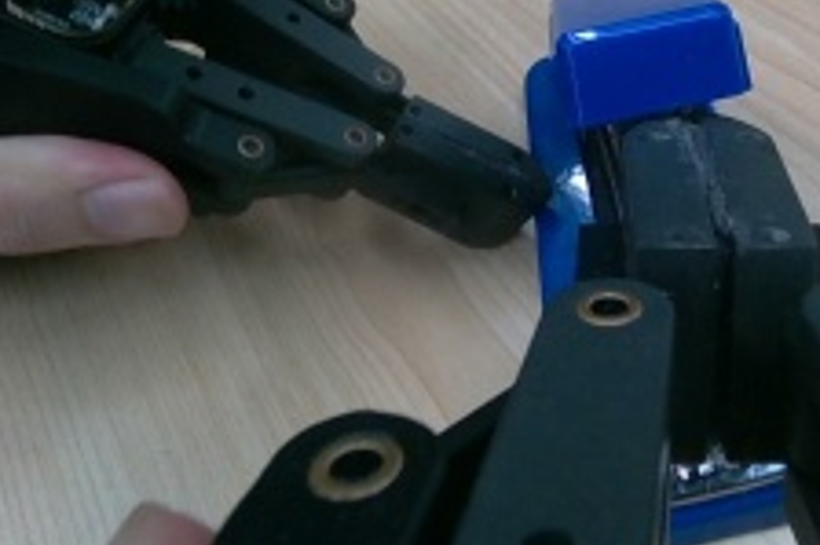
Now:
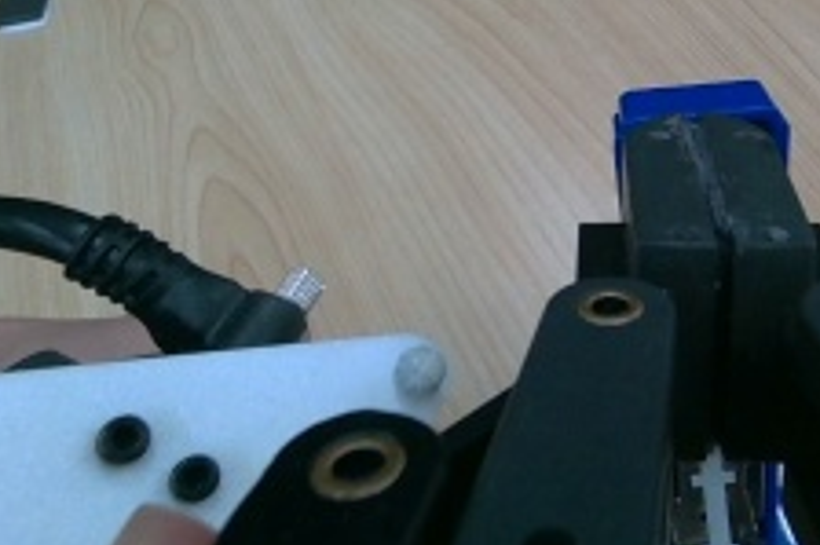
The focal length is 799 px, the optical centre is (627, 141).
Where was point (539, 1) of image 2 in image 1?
out of view
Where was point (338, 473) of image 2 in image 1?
on the gripper
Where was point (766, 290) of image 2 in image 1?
on the gripper
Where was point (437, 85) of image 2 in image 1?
out of view
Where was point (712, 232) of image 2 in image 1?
on the gripper
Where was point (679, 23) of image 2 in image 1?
out of view
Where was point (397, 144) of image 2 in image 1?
out of view
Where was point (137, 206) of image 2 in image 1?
out of view
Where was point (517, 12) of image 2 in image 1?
out of view
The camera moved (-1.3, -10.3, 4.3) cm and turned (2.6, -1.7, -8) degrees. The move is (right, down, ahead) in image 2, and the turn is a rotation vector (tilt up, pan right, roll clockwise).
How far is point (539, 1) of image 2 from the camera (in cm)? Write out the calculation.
Match in image 1: out of view, so can't triangulate
Depth by eye ≈ 34.6 cm
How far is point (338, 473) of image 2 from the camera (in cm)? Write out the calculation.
Match in image 1: it moves with the camera, so can't triangulate
Depth by eye ≈ 5.7 cm
